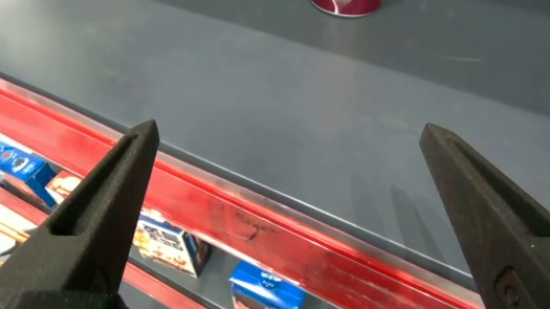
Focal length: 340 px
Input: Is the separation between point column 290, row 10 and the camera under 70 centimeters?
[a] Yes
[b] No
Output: a
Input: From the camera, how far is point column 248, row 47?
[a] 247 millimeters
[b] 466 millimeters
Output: a
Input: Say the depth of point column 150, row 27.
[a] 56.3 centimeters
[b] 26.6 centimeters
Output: b
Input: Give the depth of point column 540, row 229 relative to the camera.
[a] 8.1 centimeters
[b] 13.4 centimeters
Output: a
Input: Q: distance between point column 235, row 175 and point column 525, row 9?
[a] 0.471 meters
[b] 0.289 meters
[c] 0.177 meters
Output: b
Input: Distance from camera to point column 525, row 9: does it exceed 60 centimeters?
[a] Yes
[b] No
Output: b
